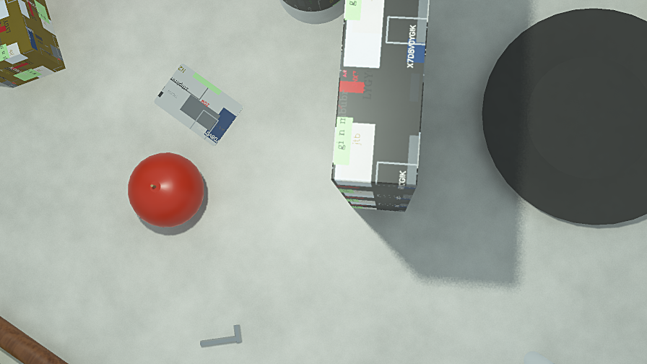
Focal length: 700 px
The distance between the camera and the point at (135,35) comes out to 0.781 m.
From the lens, the plate seen at (573,115) is about 0.725 m away.
Measured in 3D, the distance from the box seen at (380,102) to the card seen at (198,104) is 0.357 m.
In this image, the depth of the box seen at (380,102) is roughly 0.456 m.
The plate seen at (573,115) lies at a distance from the point at (156,313) of about 0.485 m.
The distance of the point at (135,35) from the hex key seen at (224,339) is about 0.349 m.
